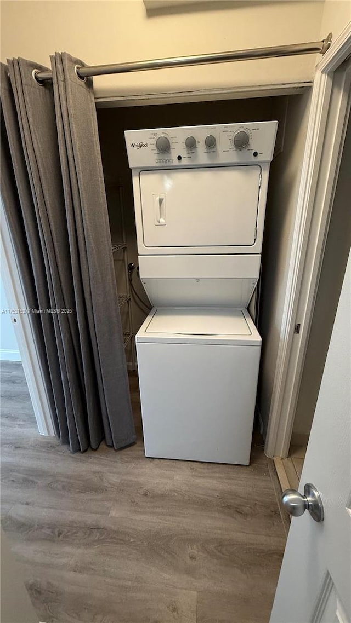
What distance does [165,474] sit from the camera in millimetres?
1715

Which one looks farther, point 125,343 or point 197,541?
point 125,343

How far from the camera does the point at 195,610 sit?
3.74 feet

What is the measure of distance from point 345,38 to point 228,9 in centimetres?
53

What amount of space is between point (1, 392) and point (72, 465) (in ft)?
3.98

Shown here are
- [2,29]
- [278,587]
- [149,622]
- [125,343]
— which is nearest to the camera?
[278,587]

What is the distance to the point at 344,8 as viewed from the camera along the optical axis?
3.21 ft

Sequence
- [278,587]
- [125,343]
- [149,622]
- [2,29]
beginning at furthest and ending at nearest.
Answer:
1. [125,343]
2. [2,29]
3. [149,622]
4. [278,587]

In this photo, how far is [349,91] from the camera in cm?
115

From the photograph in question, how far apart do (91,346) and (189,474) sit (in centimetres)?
96

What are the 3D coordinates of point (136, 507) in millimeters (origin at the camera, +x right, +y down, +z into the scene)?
(-209, 1049, 1524)

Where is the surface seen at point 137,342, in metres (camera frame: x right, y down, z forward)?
(-0.20, 0.17, 1.52)

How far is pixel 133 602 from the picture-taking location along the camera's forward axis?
116cm

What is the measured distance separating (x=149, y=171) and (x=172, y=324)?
832 millimetres

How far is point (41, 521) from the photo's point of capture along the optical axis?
4.85 ft

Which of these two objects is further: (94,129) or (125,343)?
(125,343)

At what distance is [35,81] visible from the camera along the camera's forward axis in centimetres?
129

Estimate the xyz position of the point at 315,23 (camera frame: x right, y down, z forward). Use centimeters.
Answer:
(57, -118, 117)

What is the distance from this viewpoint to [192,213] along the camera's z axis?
1519 millimetres

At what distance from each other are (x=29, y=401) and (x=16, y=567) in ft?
6.20

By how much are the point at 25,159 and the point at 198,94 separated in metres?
0.86

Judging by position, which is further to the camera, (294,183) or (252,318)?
(252,318)

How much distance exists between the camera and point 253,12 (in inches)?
46.0
